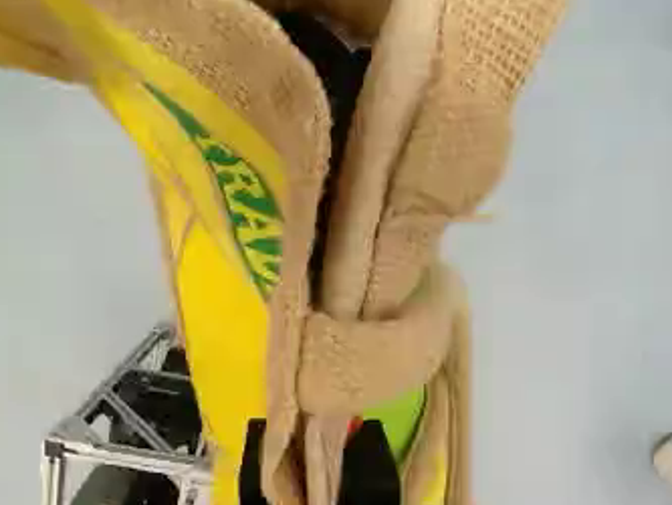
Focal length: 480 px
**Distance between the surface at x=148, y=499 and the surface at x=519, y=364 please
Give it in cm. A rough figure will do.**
It comes to 91 centimetres.

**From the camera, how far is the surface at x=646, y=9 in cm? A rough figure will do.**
That's 109 centimetres.

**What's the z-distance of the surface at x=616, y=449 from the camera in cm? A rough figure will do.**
125 centimetres.

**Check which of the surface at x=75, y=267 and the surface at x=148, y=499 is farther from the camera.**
The surface at x=75, y=267 is the more distant one.

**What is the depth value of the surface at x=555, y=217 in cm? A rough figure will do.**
115 centimetres, roughly.

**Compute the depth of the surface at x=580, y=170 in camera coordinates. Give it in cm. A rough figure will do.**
Depth: 113 centimetres.

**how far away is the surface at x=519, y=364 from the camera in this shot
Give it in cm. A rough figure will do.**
Looks like 120 centimetres.

